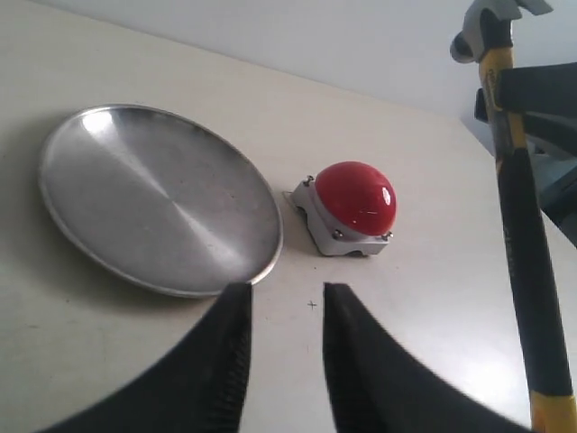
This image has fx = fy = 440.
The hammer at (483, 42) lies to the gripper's right.
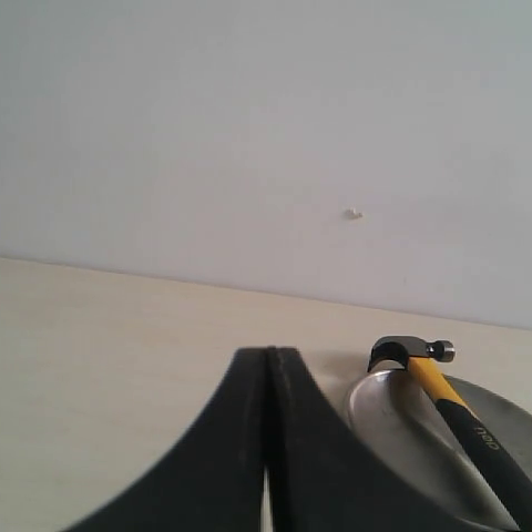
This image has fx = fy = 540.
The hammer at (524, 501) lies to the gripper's right.
